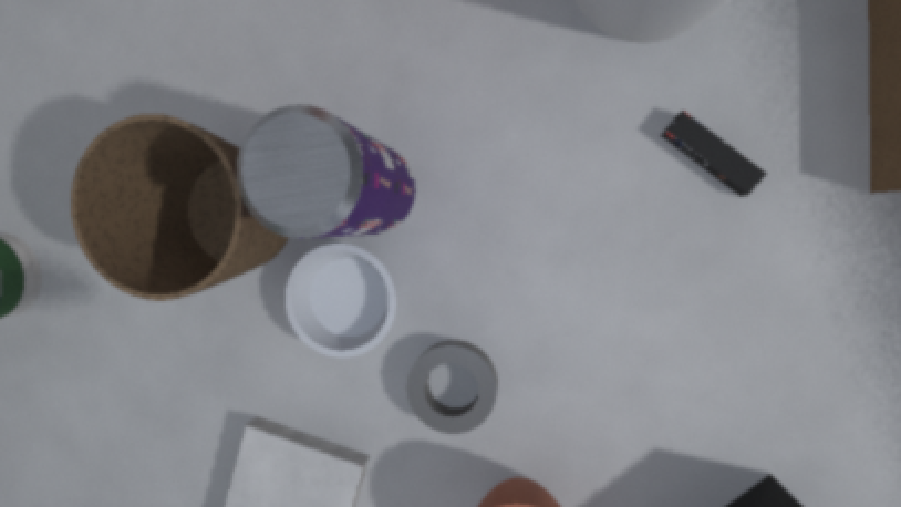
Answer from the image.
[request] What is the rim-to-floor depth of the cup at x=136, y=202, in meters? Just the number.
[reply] 0.09
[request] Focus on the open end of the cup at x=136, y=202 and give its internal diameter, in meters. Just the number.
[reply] 0.08
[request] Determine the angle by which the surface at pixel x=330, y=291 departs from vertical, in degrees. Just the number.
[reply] 90
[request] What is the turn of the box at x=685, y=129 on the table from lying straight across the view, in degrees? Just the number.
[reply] 38
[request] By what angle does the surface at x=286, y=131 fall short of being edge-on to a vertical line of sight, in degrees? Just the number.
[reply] 90
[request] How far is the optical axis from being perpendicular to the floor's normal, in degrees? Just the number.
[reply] 83
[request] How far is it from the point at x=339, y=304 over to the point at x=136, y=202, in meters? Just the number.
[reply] 0.13
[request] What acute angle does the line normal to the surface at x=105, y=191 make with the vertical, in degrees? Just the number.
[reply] 85
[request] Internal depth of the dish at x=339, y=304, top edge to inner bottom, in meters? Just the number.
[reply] 0.02
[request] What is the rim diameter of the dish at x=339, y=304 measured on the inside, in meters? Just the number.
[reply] 0.06
